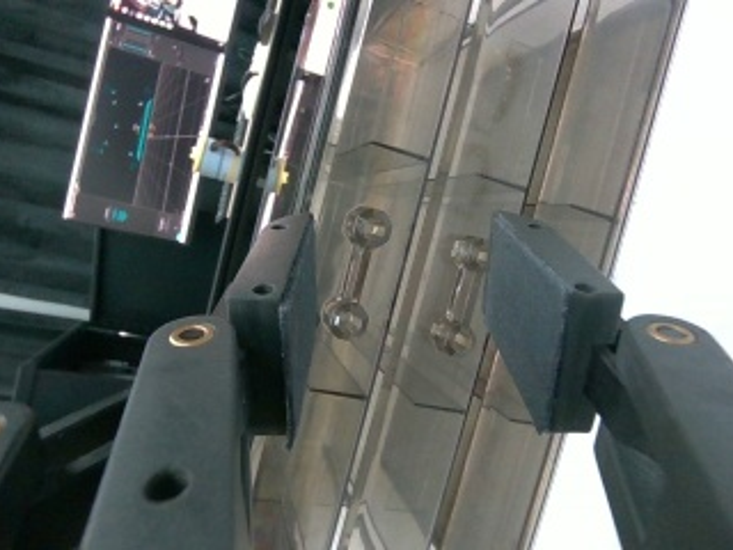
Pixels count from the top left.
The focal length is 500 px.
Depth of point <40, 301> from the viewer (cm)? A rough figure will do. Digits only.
159

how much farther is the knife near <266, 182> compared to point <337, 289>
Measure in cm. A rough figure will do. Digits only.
knife not visible

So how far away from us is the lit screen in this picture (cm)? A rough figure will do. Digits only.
141

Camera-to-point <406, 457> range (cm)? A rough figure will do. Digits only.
15

